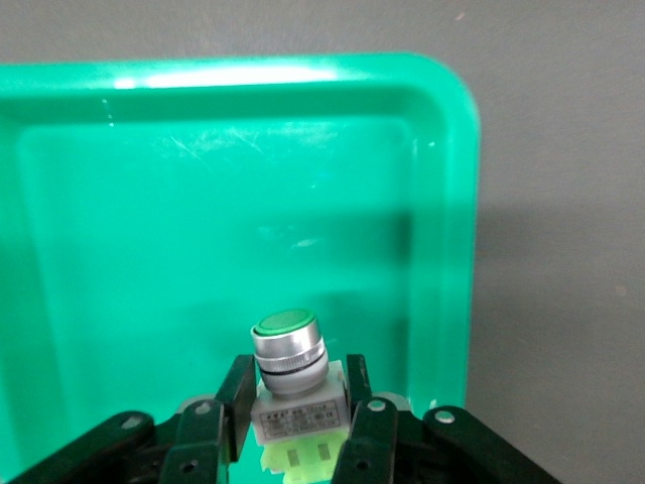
Q1. Which sits closer to the camera, the point at [158, 71] or the point at [442, 439], in this frame?
A1. point at [442, 439]

Q2. What is the true 3D distance from the point at [303, 101] to the pale-green-topped silver button at [289, 353] in inches? Roughly is fine. Write "none" for anything that's not in the picture.
A2. 5

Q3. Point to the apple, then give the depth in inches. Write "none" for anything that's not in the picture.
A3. none

